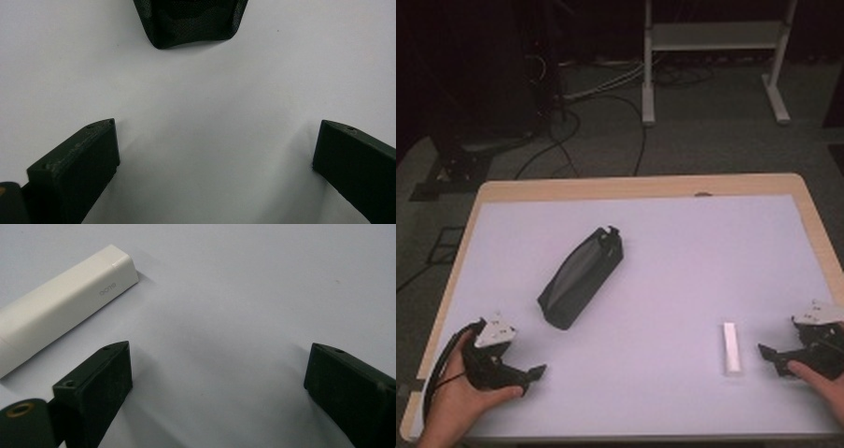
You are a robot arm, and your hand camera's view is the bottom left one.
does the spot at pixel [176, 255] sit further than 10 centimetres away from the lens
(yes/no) Yes.
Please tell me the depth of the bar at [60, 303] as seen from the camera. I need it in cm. Its depth is about 9.7 centimetres.
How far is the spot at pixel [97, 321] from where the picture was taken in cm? Roughly 11.6 centimetres from the viewpoint.
